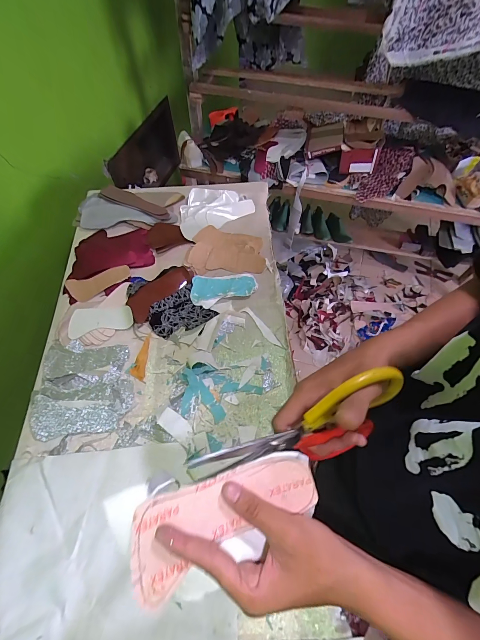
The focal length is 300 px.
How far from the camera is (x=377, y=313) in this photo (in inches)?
65.96

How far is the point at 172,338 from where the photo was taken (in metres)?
0.744

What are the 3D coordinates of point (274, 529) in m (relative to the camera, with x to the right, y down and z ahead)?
(0.027, 0.163, 0.232)

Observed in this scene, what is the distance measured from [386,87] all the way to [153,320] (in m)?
1.242

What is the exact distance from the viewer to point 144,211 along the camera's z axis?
3.039 feet

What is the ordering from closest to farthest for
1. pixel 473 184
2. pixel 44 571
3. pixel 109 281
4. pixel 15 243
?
1. pixel 44 571
2. pixel 109 281
3. pixel 15 243
4. pixel 473 184

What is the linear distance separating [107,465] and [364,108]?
1.373 metres

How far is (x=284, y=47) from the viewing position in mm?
1035

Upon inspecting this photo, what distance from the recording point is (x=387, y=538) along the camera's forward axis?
326 millimetres

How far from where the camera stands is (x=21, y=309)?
1.175m

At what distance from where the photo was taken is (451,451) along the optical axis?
0.773 ft

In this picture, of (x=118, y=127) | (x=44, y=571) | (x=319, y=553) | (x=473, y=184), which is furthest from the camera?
(x=118, y=127)

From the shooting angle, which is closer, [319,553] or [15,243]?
[319,553]

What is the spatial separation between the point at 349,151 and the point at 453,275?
114.0cm

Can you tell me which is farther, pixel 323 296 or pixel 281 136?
pixel 323 296

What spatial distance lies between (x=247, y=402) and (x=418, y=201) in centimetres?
109.4

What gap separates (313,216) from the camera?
61.56 inches

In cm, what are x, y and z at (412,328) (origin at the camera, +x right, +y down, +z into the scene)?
(19.0, 0.9, 32.8)

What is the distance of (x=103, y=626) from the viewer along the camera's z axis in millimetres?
478

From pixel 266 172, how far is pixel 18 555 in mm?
1324

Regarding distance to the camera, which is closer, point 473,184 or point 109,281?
point 109,281

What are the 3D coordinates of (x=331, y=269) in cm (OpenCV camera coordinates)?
(55.1, -30.4, 179.7)

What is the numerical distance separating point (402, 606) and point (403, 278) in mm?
1886
